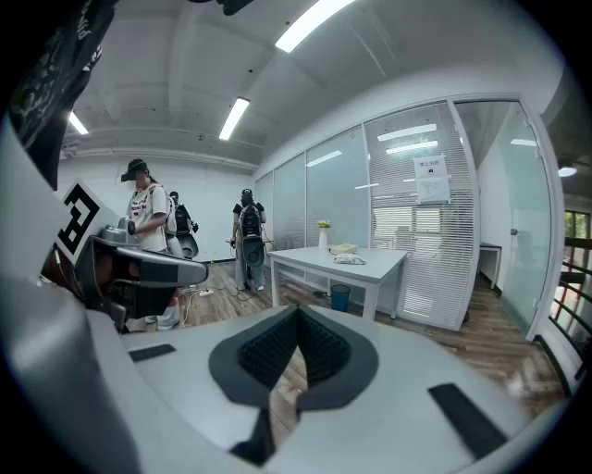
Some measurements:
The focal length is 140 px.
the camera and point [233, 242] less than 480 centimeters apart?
yes
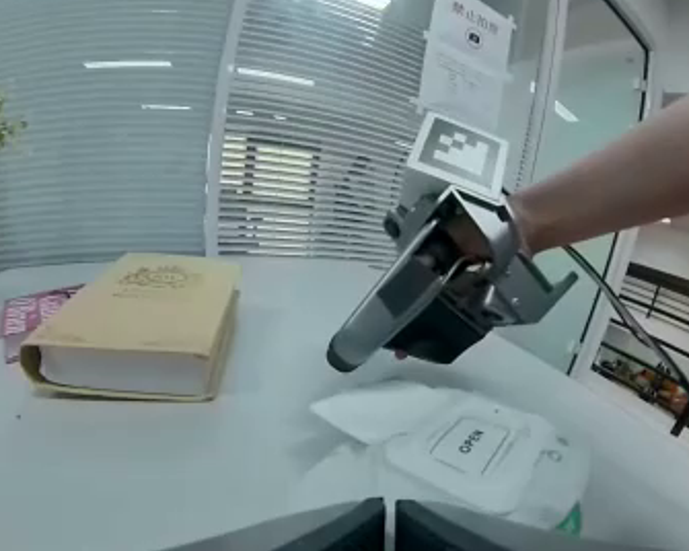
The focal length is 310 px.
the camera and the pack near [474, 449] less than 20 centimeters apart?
yes
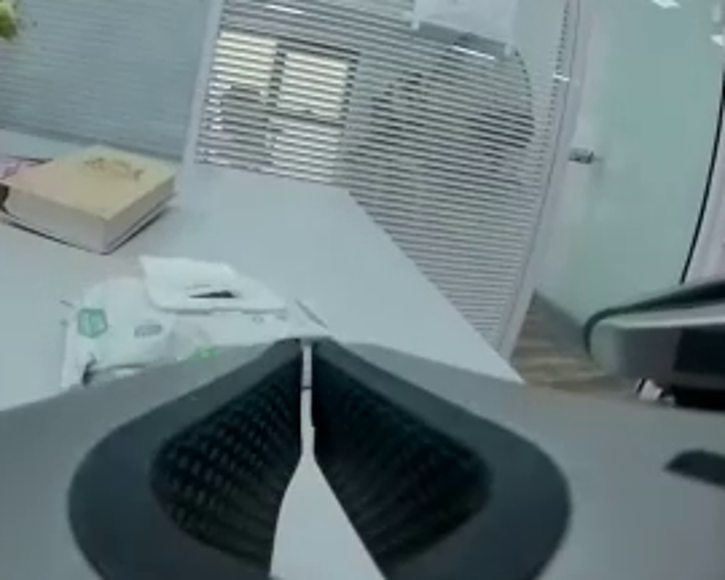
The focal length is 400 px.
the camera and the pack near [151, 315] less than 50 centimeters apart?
yes
